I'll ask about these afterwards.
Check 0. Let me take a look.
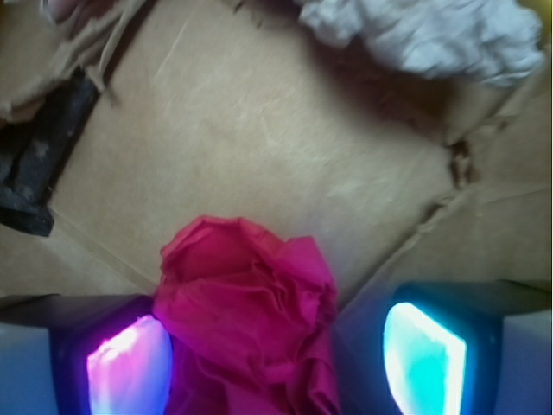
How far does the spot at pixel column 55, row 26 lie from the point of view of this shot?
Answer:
~8.8cm
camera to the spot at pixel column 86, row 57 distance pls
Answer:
~7.9cm
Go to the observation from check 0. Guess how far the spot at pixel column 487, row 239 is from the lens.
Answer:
~8.0cm
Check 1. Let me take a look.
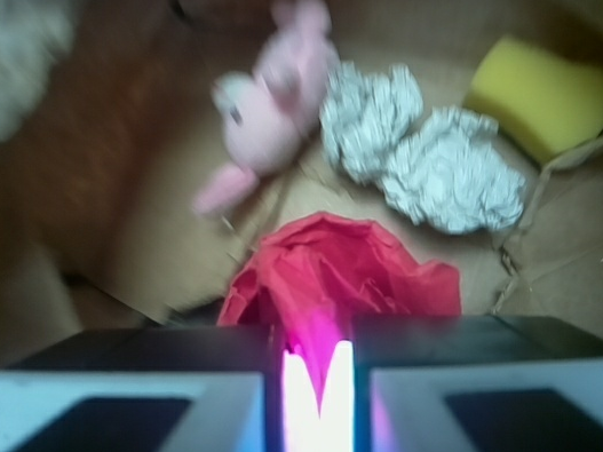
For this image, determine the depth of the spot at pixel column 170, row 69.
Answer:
~20.3cm
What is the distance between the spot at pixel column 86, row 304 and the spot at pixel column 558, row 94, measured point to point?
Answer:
~23.8cm
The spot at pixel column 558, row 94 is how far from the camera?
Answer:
~14.0cm
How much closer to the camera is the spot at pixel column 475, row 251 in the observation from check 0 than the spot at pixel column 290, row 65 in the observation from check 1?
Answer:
6.2cm
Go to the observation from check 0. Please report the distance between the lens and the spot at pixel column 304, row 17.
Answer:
~6.6cm
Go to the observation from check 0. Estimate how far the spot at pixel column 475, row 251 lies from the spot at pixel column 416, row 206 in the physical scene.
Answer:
~2.2cm
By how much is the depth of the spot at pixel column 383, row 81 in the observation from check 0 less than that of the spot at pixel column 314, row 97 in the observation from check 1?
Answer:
7.1cm
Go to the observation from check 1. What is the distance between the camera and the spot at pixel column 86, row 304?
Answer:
~19.3cm
